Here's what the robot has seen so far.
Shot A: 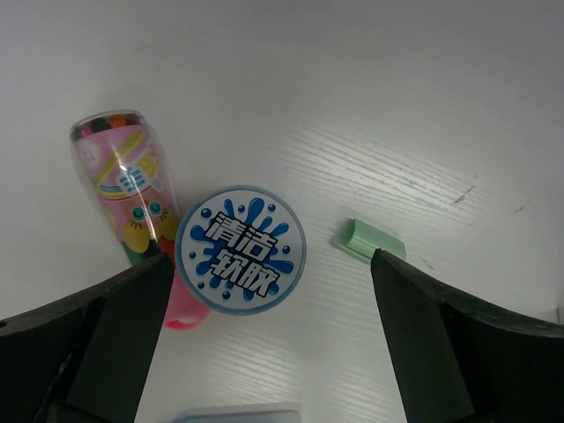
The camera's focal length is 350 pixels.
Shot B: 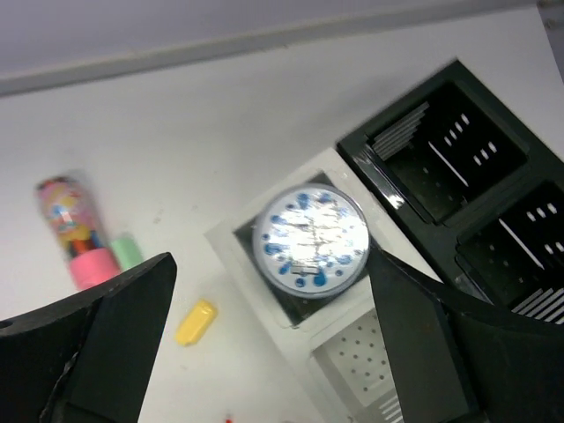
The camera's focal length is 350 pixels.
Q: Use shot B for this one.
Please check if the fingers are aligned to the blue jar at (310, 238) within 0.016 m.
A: no
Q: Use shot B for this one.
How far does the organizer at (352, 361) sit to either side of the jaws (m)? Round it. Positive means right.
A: +0.07
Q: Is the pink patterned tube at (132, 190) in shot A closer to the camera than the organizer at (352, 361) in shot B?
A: yes
